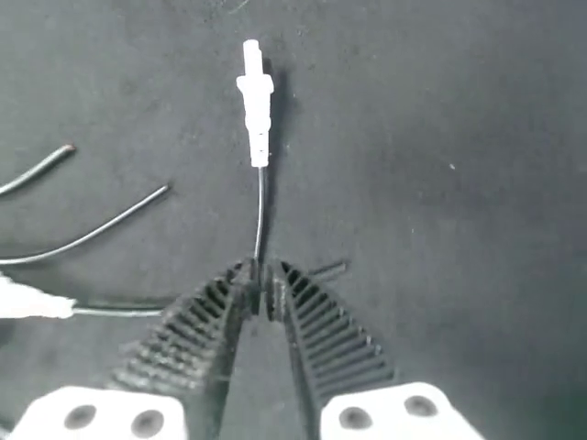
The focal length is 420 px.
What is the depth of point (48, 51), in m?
0.197
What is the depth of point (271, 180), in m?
0.196
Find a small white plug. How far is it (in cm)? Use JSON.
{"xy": [255, 84], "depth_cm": 18.4}
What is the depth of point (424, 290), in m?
0.196
